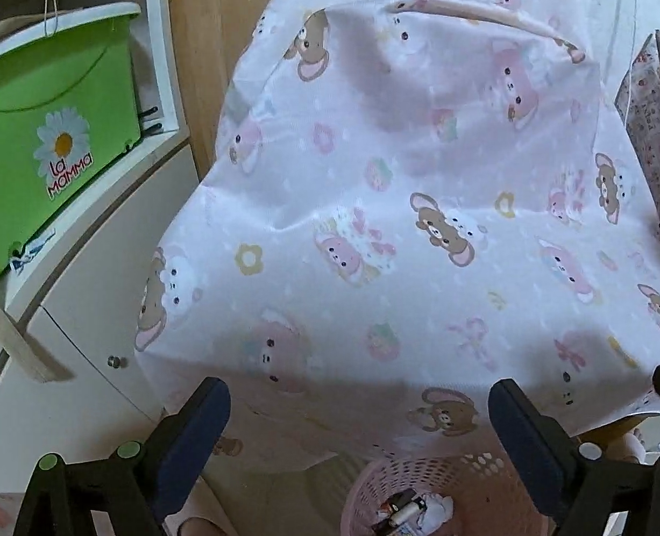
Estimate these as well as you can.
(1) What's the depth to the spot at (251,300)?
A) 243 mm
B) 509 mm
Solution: A
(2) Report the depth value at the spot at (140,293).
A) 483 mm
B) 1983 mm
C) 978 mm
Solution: A
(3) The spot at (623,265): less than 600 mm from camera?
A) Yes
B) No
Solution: A
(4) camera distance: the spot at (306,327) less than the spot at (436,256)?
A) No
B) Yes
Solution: B
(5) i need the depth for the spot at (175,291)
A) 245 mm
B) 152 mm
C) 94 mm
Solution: A
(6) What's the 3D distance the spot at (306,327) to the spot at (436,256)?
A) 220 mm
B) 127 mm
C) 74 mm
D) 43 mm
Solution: B
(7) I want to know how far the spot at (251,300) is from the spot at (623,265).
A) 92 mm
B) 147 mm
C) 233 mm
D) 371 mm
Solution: D
